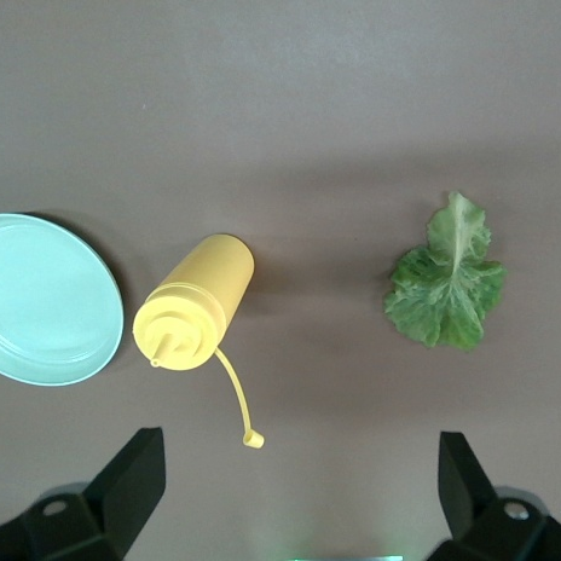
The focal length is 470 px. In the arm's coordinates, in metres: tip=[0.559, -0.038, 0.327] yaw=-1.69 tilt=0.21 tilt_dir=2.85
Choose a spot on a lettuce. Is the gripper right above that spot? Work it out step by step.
Lettuce: at (443, 295)
Where the gripper would land: (334, 227)
Gap right in the picture ≈ 0.112 m
Gap up in the picture ≈ -0.068 m
Picture right, in the arm's axes = (cos(yaw), sin(yaw)) = (cos(-1.69), sin(-1.69)) = (-0.119, -0.993)
Picture up, in the arm's axes = (-sin(yaw), cos(yaw)) = (0.993, -0.119)
Move = gap right × picture right + gap up × picture up = 0.112 × (-0.119, -0.993) + (-0.068) × (0.993, -0.119) = (-0.081, -0.103) m
Goal = tip + move = (0.559, -0.038) + (-0.081, -0.103) = (0.478, -0.141) m
Distance to move = √((-0.081)² + (-0.103)²) = 0.131 m
Lined up (within 0.02 m)? 0.131 ≥ 0.02, so no
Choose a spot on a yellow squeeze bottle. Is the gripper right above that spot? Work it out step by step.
Yellow squeeze bottle: at (184, 318)
Where the gripper would land: (334, 227)
Gap right in the picture ≈ -0.102 m
Gap up in the picture ≈ -0.026 m
Picture right, in the arm's axes = (cos(yaw), sin(yaw)) = (cos(-1.69), sin(-1.69)) = (-0.119, -0.993)
Picture up, in the arm's axes = (-sin(yaw), cos(yaw)) = (0.993, -0.119)
Move = gap right × picture right + gap up × picture up = -0.102 × (-0.119, -0.993) + (-0.026) × (0.993, -0.119) = (-0.014, 0.104) m
Goal = tip + move = (0.559, -0.038) + (-0.014, 0.104) = (0.545, 0.066) m
Distance to move = √((-0.014)² + 0.104²) = 0.105 m
Lined up (within 0.02 m)? 0.105 ≥ 0.02, so no
